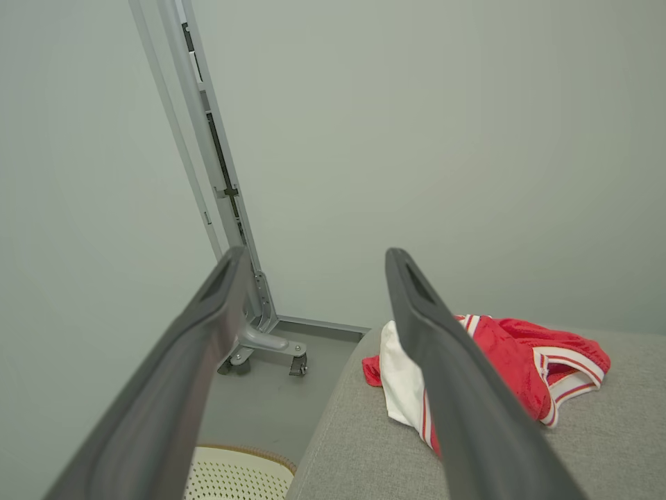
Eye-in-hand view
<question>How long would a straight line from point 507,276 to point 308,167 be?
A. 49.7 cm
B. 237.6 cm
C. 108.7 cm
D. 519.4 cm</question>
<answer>A</answer>
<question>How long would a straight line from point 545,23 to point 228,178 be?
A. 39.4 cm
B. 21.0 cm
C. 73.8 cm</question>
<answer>C</answer>
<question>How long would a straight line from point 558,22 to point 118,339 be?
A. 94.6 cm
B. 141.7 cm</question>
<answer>A</answer>
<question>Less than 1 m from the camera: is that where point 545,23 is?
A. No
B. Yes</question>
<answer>B</answer>
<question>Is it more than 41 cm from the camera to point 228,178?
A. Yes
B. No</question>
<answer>A</answer>
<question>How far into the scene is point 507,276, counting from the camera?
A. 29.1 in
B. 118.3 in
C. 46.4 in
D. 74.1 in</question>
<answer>A</answer>
